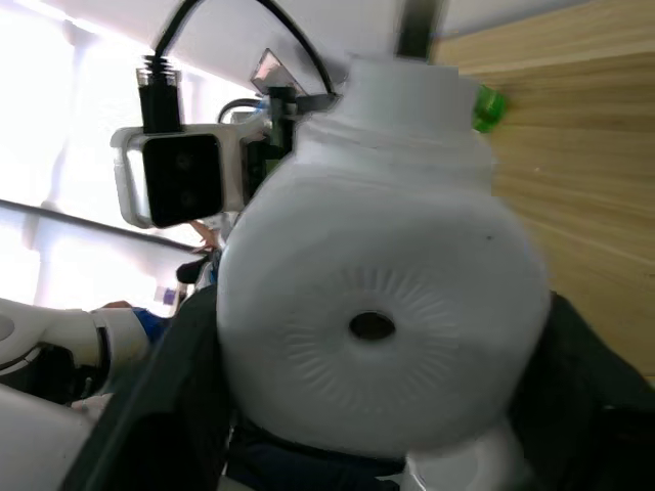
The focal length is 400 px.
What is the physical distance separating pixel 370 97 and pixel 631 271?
0.27 m

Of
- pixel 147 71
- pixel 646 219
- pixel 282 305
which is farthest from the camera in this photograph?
pixel 646 219

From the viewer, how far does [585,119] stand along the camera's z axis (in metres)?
0.30

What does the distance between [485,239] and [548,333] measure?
0.076 feet

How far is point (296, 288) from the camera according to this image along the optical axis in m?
0.07

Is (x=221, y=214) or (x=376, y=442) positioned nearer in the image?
(x=376, y=442)

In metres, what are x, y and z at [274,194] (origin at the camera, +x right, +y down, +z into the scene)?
(-0.009, -0.008, 0.065)

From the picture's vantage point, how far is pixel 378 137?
0.07m

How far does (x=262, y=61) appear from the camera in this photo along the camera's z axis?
899 mm

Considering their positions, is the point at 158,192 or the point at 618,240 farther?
the point at 618,240

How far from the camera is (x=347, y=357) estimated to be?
7.2cm

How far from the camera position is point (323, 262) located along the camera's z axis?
6.4cm

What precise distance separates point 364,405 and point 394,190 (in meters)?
0.04

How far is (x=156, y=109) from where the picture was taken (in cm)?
17.9

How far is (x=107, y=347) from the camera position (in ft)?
0.98

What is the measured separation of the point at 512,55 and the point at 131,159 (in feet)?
1.25

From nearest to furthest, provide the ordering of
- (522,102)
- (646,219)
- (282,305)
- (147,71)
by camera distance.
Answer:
(282,305)
(147,71)
(646,219)
(522,102)

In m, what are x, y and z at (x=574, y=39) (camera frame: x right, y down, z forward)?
(0.209, -0.176, 0.332)

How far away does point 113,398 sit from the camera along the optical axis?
2.40 inches

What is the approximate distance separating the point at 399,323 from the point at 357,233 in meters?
0.02

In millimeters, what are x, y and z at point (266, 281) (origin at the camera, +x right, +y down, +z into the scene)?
(-10, 6, 65)

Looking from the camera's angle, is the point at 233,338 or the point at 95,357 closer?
the point at 233,338

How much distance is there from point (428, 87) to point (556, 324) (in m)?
0.05
